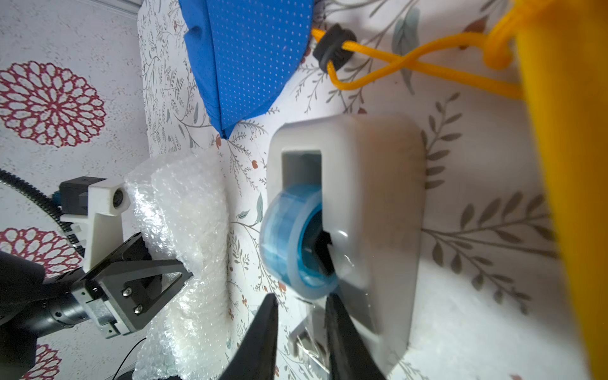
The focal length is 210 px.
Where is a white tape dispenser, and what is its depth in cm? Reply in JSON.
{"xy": [340, 231], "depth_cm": 7.3}
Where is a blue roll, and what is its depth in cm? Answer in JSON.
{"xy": [292, 215], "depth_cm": 7.9}
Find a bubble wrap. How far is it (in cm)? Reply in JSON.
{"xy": [176, 189], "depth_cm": 17.9}
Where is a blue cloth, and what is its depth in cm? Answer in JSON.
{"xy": [245, 38], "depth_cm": 14.2}
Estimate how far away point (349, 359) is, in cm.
6.1
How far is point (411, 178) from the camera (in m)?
0.087
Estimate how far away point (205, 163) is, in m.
0.214
